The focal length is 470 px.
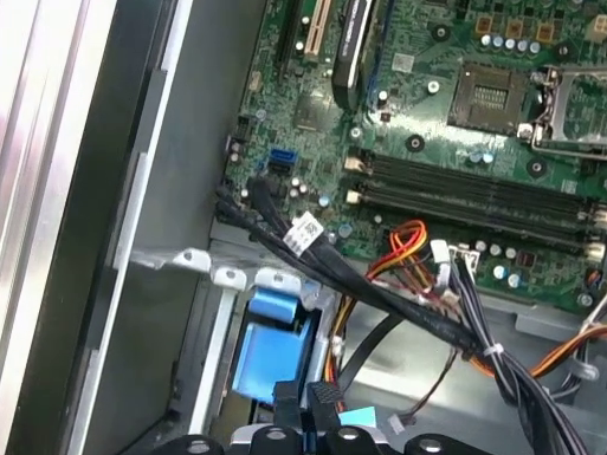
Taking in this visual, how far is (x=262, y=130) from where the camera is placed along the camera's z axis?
1.052 ft

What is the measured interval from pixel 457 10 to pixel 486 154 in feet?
0.32

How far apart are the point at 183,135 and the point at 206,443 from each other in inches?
6.83

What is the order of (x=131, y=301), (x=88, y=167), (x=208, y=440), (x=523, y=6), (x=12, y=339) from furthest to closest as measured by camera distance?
(x=12, y=339), (x=523, y=6), (x=131, y=301), (x=88, y=167), (x=208, y=440)

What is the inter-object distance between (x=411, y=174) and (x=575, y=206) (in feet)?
0.32

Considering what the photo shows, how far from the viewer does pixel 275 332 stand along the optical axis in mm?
173

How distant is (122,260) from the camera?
0.17m

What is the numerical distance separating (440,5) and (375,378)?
25.2 centimetres

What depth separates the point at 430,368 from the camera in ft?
1.04

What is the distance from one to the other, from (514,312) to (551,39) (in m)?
0.17

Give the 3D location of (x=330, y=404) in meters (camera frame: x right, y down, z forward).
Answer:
(0.008, 0.054, 0.144)

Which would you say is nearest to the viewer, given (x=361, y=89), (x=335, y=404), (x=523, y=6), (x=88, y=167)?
(x=335, y=404)

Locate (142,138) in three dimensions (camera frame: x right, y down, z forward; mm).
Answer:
(-60, -33, 171)

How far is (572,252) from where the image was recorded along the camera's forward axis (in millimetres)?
295

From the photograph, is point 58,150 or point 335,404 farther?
point 58,150

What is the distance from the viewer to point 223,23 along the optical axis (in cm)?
26.0

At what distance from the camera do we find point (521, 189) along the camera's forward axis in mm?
291

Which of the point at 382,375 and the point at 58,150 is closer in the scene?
the point at 382,375

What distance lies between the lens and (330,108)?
0.32 m

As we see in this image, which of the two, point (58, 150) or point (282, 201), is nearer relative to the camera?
point (282, 201)

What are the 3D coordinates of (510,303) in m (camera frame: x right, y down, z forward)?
(0.131, 0.048, 0.305)

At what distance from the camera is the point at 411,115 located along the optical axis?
12.22 inches

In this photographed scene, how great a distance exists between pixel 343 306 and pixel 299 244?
0.151 feet
